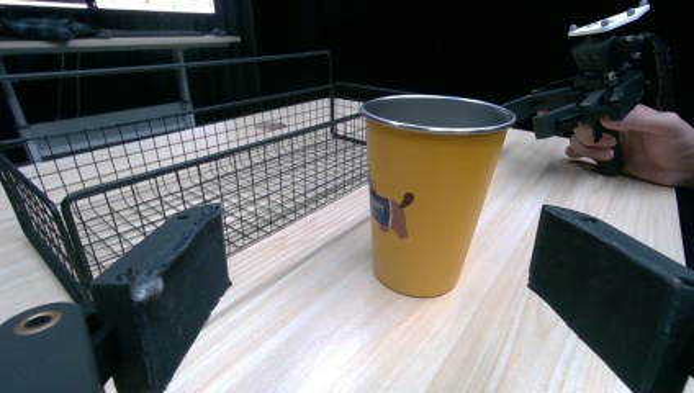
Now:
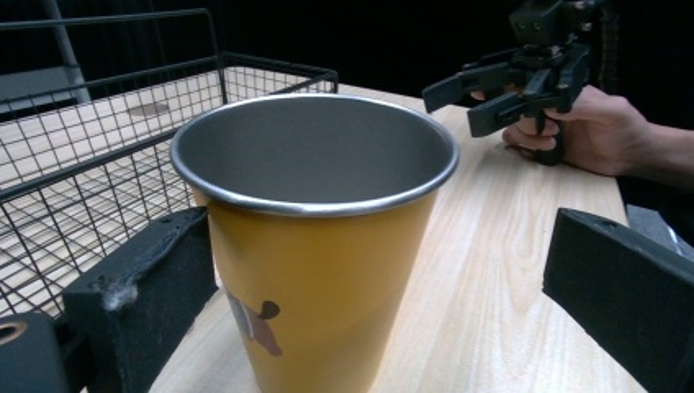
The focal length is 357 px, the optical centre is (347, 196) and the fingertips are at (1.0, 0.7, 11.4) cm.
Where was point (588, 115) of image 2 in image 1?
[641, 126]
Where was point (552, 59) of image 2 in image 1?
[608, 82]
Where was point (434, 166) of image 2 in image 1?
[497, 121]
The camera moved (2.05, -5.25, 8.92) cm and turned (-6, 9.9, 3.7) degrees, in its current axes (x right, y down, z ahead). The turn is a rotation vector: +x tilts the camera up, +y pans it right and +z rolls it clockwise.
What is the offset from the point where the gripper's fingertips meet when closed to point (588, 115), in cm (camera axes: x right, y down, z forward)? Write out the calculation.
In image 1: (641, 126)
Lens distortion: small
With the camera's turn undone = (641, 126) rotated by (6, -9.9, -3.7) degrees = (550, 81)
Parallax in x = 550 - 588 = -38 px
Pixels from centre = 550 - 347 = 203 px
Depth = (focal length × move right - pixels from centre × move ahead) / parallax = (357 × 2.05 - 203 × 8.92) / (-38) = (731.85 - 1810.76) / (-38) = -1078.91 / (-38) = 28.4 cm
Right of the camera ≈ 19.4 cm
Down from the camera ≈ -6.6 cm
From the fingertips = (right, down, depth) - fingertips = (19.4, -6.6, 28.4) - (1.0, 0.7, 11.4) = (18.4, -7.3, 17.0) cm
If I closed now, would that point be between the fingertips? no
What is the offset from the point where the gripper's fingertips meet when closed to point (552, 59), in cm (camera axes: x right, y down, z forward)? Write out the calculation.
In image 1: (608, 82)
Lens distortion: small
With the camera's turn undone = (608, 82) rotated by (6, -9.9, -3.7) degrees = (523, 39)
Parallax in x = 523 - 552 = -29 px
Pixels from centre = 523 - 347 = 176 px
Depth = (focal length × move right - pixels from centre × move ahead) / parallax = (357 × 2.05 - 176 × 8.92) / (-29) = (731.85 - 1569.92) / (-29) = -838.07 / (-29) = 28.9 cm
Right of the camera ≈ 16.8 cm
Down from the camera ≈ -11.2 cm
From the fingertips = (right, down, depth) - fingertips = (16.8, -11.2, 28.9) - (1.0, 0.7, 11.4) = (15.8, -11.9, 17.5) cm
If I closed now, would that point be between the fingertips? no
